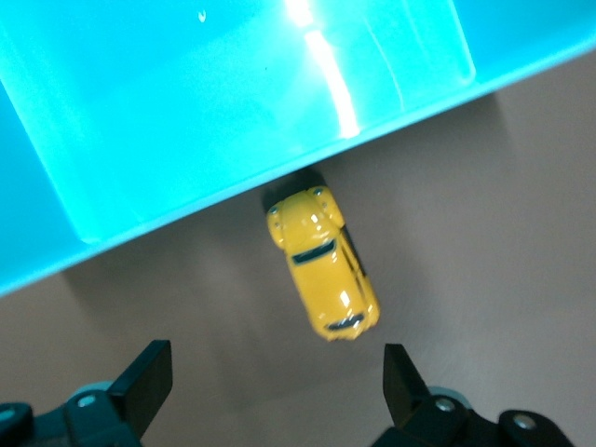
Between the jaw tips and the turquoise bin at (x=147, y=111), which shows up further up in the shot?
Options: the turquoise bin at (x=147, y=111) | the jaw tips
the turquoise bin at (x=147, y=111)
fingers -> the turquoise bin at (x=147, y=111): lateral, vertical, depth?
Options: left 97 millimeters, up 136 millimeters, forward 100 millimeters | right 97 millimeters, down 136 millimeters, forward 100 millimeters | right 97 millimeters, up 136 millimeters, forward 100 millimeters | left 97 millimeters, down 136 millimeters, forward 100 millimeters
left 97 millimeters, up 136 millimeters, forward 100 millimeters
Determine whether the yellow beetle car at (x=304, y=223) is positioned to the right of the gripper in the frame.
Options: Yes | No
Yes
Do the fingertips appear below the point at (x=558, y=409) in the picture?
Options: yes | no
no
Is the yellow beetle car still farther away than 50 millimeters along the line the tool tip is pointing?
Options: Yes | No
Yes
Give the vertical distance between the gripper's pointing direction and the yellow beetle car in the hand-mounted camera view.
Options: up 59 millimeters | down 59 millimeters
up 59 millimeters
